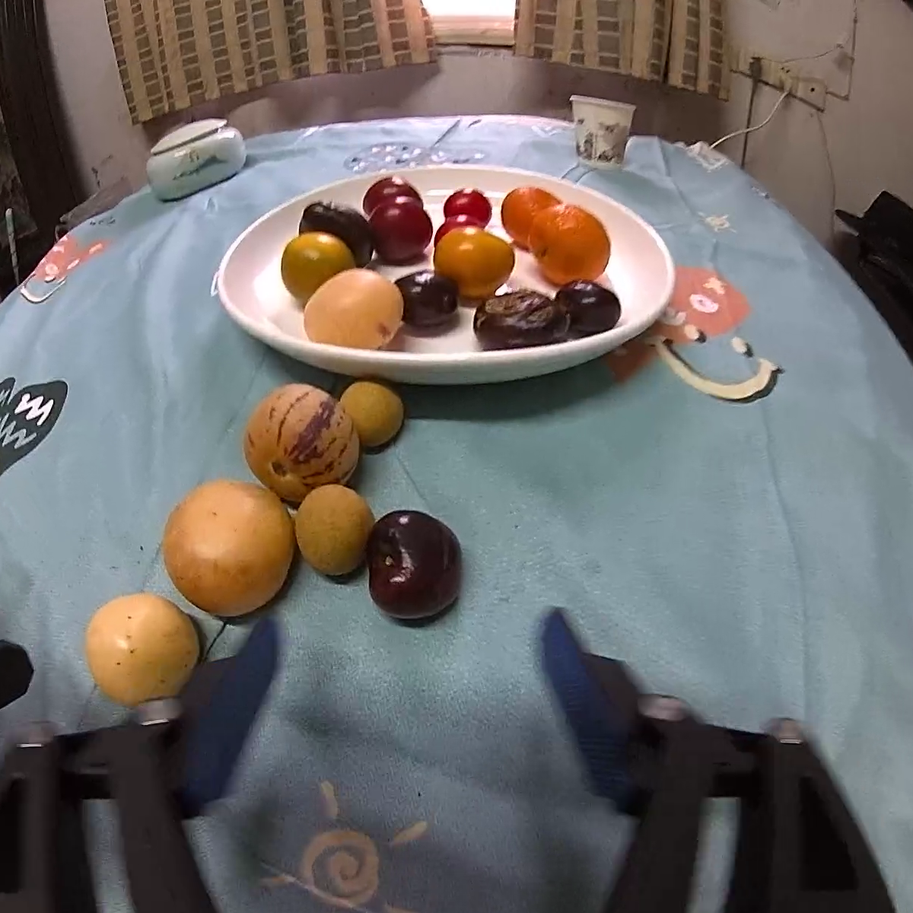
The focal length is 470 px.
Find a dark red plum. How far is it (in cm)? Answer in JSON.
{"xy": [415, 563], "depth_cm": 13.1}
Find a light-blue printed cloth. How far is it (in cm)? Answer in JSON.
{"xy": [571, 494], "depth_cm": 16.4}
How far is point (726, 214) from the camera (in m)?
0.297
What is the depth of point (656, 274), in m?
0.202
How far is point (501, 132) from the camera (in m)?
0.467
